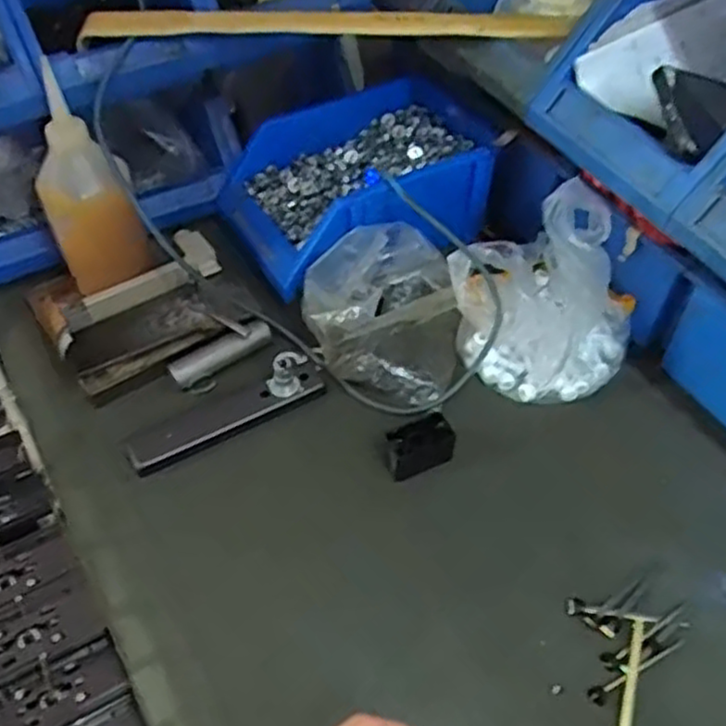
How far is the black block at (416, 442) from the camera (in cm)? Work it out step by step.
Endpoints: (387, 462), (455, 432)
Actual size ≈ 5.8 cm
Size in the image = sqrt((455 - 387)^2 + (462 - 432)^2) = 74 px
Focal length ≈ 720 px
Distance = focal length * actual size / size in the image = 720 * 5.8 / 74 = 56.4 cm
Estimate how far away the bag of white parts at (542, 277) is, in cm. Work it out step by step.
Endpoints: (568, 180), (568, 402)
Actual size ≈ 18.3 cm
Size in the image = 402 - 180 = 222 px
Distance = focal length * actual size / size in the image = 720 * 18.3 / 222 = 59.4 cm
